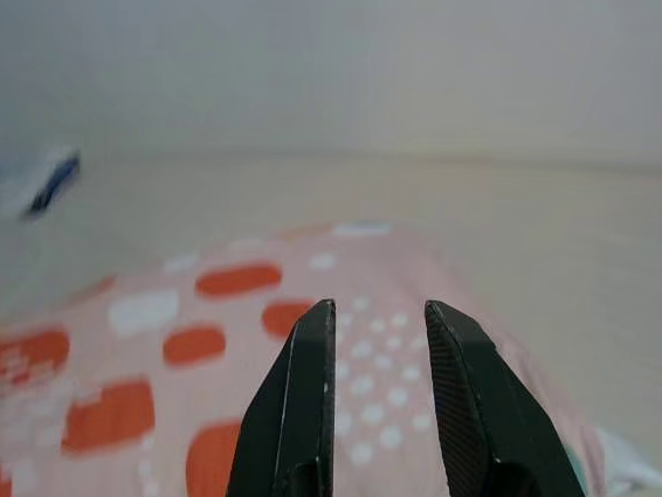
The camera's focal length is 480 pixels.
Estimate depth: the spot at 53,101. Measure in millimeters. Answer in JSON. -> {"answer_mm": 898}
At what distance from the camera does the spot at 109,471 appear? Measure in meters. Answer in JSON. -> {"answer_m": 0.279}
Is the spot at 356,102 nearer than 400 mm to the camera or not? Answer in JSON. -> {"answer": false}
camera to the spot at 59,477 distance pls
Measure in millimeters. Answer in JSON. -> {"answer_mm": 277}
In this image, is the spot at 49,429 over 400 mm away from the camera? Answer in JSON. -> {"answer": false}
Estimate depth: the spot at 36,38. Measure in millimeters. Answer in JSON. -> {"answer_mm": 846}
